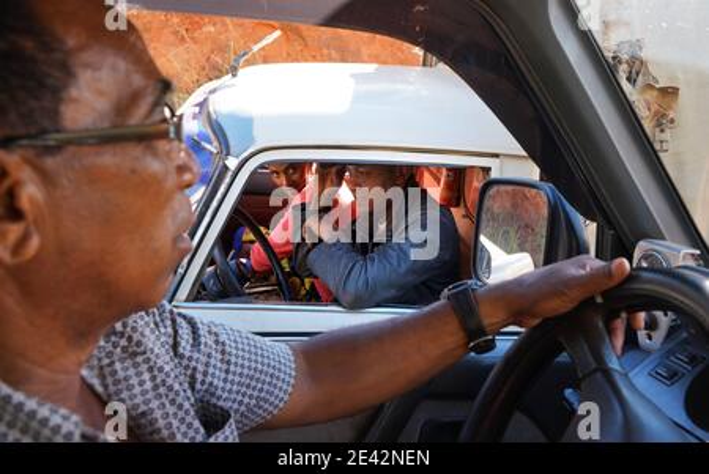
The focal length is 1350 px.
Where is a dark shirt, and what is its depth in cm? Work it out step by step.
Pixel: (394, 262)
Endpoints: (325, 282), (457, 241)
Apparent span = sqrt((457 - 325)**2 + (282 - 241)**2) = 138 px
Real span ~ 32.6 cm
Distance from the camera = focal length * real span / apparent span = 1350 * 32.6 / 138 = 318.9 cm
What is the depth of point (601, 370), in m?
2.018
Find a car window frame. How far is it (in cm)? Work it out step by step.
Pixel: (292, 311)
Endpoints: (188, 314), (522, 156)
Apparent span = sqrt((522 - 188)**2 + (314 - 156)**2) = 369 px
Real span ~ 85.9 cm
Distance from the camera = focal length * real span / apparent span = 1350 * 85.9 / 369 = 314.3 cm
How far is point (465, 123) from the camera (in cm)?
319.4
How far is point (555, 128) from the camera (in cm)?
222.9
